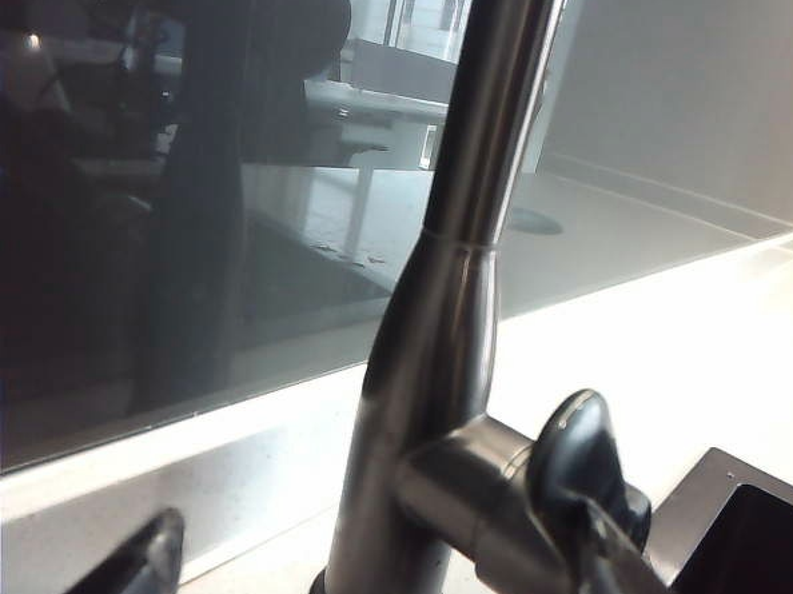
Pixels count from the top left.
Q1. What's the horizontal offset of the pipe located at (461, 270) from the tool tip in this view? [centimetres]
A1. Right: 1.5 cm.

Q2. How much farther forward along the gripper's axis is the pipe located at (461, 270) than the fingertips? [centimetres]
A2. About 8.8 cm.

